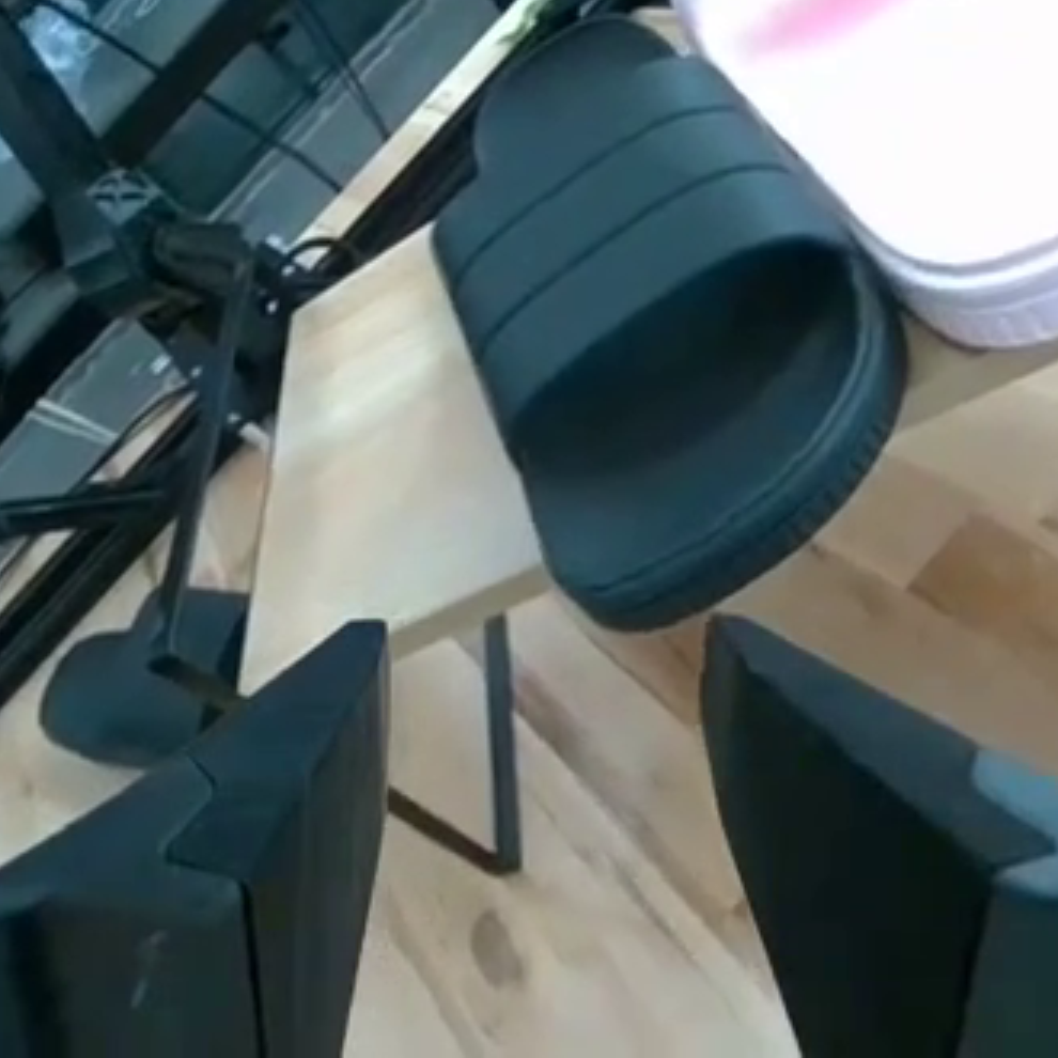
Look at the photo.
Is the breadth of the black slide located at (671, 293) smaller than 20 cm? (Y/N) -> Y.
Using depth, how far is the pink slide located at (1027, 100) from the black slide located at (671, 293)? -> Roughly 8.4 cm.
